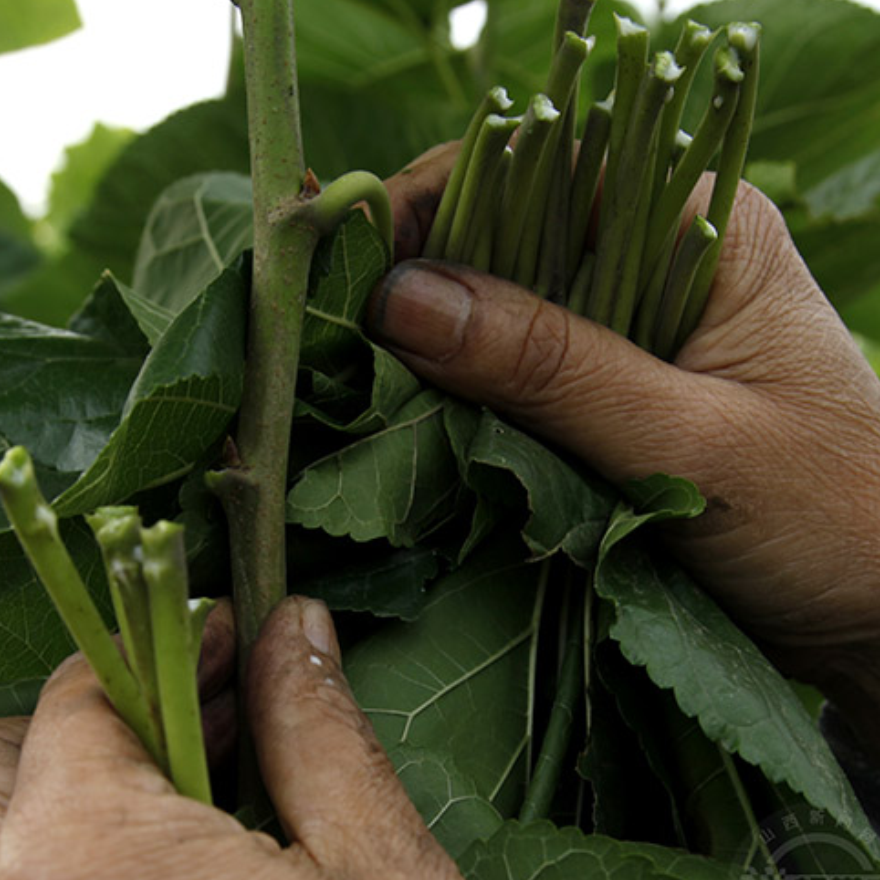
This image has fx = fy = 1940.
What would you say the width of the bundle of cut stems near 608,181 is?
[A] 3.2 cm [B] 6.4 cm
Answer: B
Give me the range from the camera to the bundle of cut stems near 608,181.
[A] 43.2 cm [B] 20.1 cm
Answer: A
